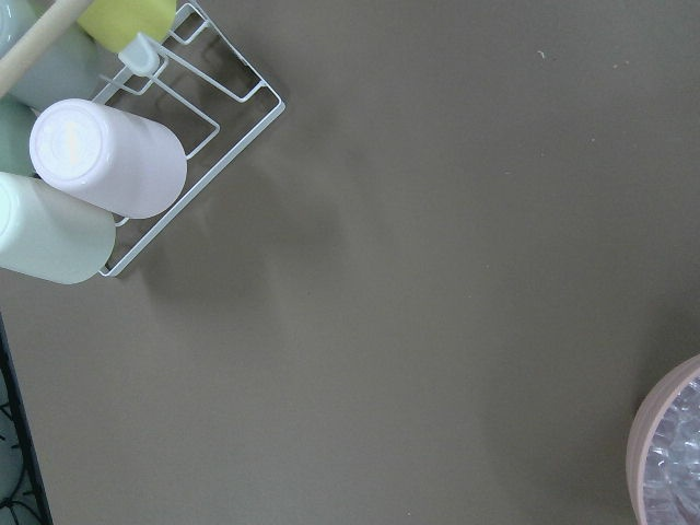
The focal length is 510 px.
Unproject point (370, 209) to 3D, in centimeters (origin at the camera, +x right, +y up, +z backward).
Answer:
(1.7, 4.9, -44.5)

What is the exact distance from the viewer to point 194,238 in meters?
0.47

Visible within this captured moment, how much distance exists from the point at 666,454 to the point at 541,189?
0.22 meters

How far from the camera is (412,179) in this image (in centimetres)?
44.1

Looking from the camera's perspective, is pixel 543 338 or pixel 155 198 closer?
pixel 155 198

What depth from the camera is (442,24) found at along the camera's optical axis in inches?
17.40

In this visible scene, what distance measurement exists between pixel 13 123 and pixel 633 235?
485mm

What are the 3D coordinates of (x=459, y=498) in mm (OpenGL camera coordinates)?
(92, -196, -428)

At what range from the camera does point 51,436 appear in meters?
0.48

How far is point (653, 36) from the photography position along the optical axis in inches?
16.52

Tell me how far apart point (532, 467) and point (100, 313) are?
1.335ft

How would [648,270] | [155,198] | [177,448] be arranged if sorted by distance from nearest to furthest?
[155,198]
[648,270]
[177,448]

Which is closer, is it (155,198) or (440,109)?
(155,198)

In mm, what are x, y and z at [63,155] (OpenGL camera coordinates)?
(-174, 67, -308)

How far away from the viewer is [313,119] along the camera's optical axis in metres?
0.45

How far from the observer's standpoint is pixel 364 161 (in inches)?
17.61

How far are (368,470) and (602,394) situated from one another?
20.5cm

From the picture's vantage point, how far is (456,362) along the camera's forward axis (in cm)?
43.2

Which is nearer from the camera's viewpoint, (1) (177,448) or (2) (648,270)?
(2) (648,270)

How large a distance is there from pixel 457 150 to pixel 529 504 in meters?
0.30

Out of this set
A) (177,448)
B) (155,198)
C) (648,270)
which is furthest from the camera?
(177,448)

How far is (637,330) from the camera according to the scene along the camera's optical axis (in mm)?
414

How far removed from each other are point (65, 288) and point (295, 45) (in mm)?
312
